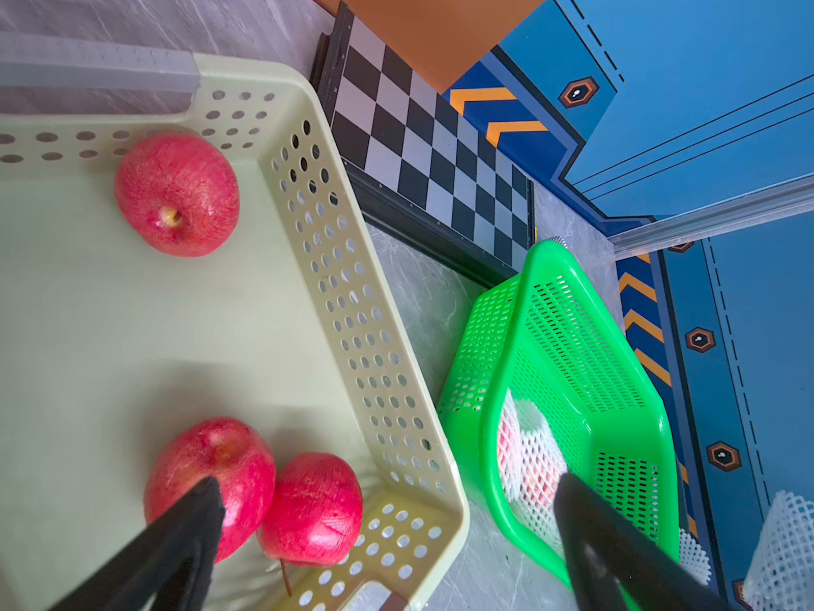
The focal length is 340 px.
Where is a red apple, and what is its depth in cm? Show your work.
Pixel: (176, 189)
Endpoints: (138, 233), (221, 153)
Span in pixels = √((221 − 138)² + (233 − 153)²) = 115 px
Physical span ≈ 6.0 cm
Distance from the camera = focal length × physical span ÷ span in pixels = 340 × 6.0 ÷ 115 = 17.7 cm
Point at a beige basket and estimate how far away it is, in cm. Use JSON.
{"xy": [88, 342], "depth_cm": 18.2}
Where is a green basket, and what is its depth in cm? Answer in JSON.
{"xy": [542, 344], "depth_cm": 44.7}
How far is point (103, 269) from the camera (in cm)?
19.1
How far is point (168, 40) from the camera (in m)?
0.239
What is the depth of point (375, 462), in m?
0.274
